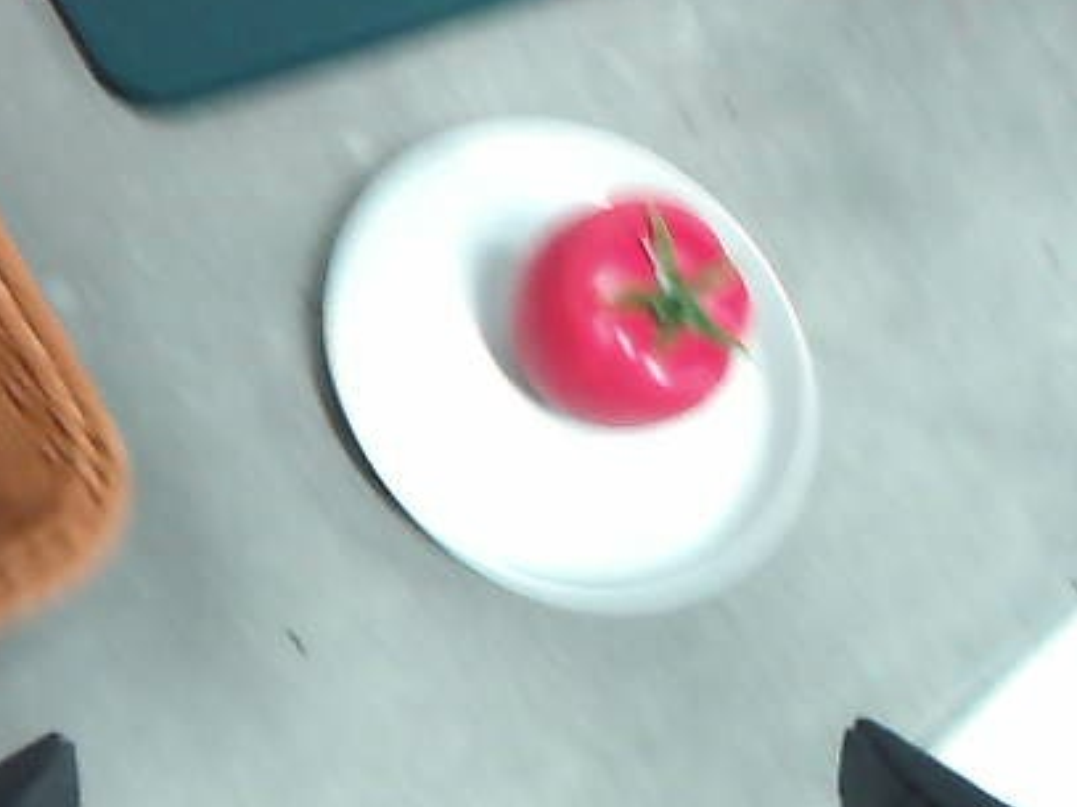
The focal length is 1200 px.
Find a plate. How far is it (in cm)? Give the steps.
Pixel: (583, 517)
Opposite edges: (411, 152), (731, 579)
Span in pixels = sqrt((731 - 411)^2 + (579 - 152)^2) = 534 px
Actual span ≈ 19.6 cm
Depth = focal length * actual span / span in pixels = 1200 * 19.6 / 534 = 44.0 cm
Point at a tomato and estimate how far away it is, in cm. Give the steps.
Pixel: (636, 300)
Opposite edges: (520, 362), (734, 270)
Span in pixels = sqrt((734 - 520)^2 + (362 - 270)^2) = 233 px
Actual span ≈ 8.0 cm
Depth = focal length * actual span / span in pixels = 1200 * 8.0 / 233 = 41.2 cm
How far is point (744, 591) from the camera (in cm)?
44.1
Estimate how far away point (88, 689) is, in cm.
35.5
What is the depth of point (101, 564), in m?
0.37
